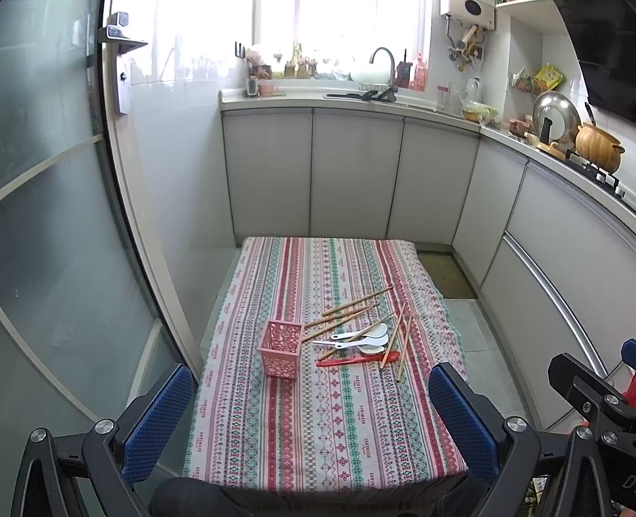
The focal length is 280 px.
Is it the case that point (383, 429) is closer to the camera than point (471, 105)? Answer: Yes.
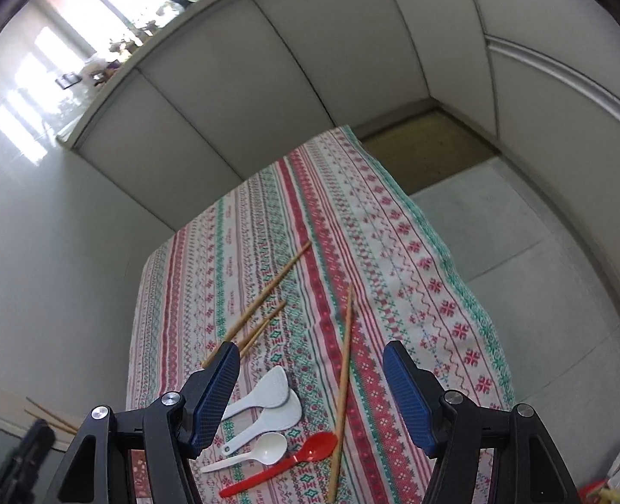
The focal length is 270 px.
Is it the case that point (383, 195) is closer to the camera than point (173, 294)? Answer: Yes.
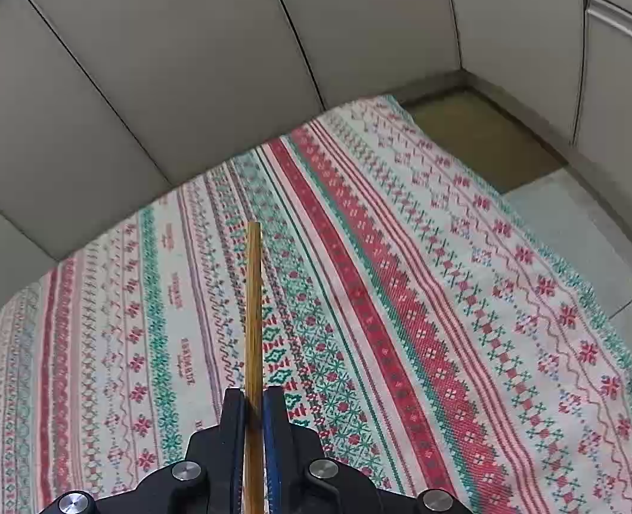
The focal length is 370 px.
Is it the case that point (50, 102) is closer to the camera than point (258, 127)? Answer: Yes.
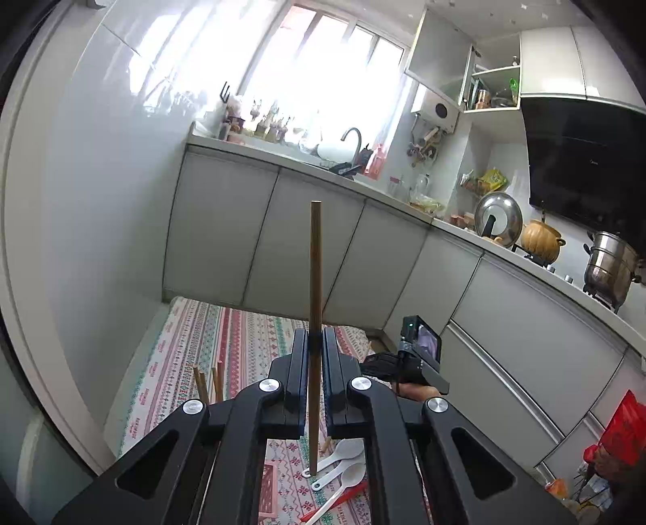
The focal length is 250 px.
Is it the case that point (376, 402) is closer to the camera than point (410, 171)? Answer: Yes.
